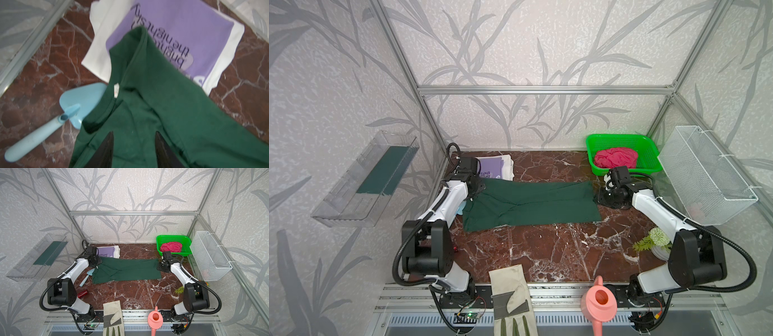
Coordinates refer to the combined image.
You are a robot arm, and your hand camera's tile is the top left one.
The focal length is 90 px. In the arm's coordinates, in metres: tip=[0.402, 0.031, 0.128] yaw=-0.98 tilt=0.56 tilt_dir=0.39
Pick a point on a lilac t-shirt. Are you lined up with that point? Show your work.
Lilac t-shirt: pixel (182, 29)
Spot straight below the gripper: (126, 113)
Offset right in the image ≈ 0.105 m
Offset up in the image ≈ 0.156 m
Image right, in the arm's axes = (cos(yaw), sin(yaw)) = (cos(-0.98), sin(-0.98)) = (0.557, -0.830)
Image up, in the arm's axes = (-sin(yaw), cos(yaw)) = (0.830, 0.557)
Move = offset right × image right + offset up × image up = 0.105 × (0.557, -0.830) + 0.156 × (0.830, 0.557) = (0.188, 0.000) m
Target = tip + move = (0.402, 0.031) + (0.188, 0.000) = (0.590, 0.031) m
Distance to move = √(0.188² + 0.000²) = 0.188 m
Lined up (within 0.02 m)? 0.188 ≥ 0.02, so no
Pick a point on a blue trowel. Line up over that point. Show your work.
Blue trowel: pixel (81, 101)
Spot straight below the gripper: (126, 113)
Offset right in the image ≈ -0.085 m
Offset up in the image ≈ 0.026 m
Image right, in the arm's axes = (cos(yaw), sin(yaw)) = (cos(-0.98), sin(-0.98)) = (0.557, -0.830)
Image up, in the arm's axes = (-sin(yaw), cos(yaw)) = (0.830, 0.557)
Move = offset right × image right + offset up × image up = -0.085 × (0.557, -0.830) + 0.026 × (0.830, 0.557) = (-0.026, 0.085) m
Target = tip + move = (0.402, 0.031) + (-0.026, 0.085) = (0.376, 0.116) m
Distance to move = √((-0.026)² + 0.085²) = 0.089 m
Lined up already (within 0.02 m)? 0.089 ≥ 0.02, so no
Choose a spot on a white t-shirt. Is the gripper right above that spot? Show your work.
White t-shirt: pixel (101, 44)
Spot straight below the gripper: (126, 113)
Offset right in the image ≈ -0.047 m
Offset up in the image ≈ 0.125 m
Image right, in the arm's axes = (cos(yaw), sin(yaw)) = (cos(-0.98), sin(-0.98)) = (0.557, -0.830)
Image up, in the arm's axes = (-sin(yaw), cos(yaw)) = (0.830, 0.557)
Move = offset right × image right + offset up × image up = -0.047 × (0.557, -0.830) + 0.125 × (0.830, 0.557) = (0.078, 0.109) m
Target = tip + move = (0.402, 0.031) + (0.078, 0.109) = (0.480, 0.140) m
Distance to move = √(0.078² + 0.109²) = 0.134 m
Lined up (within 0.02 m)? 0.134 ≥ 0.02, so no
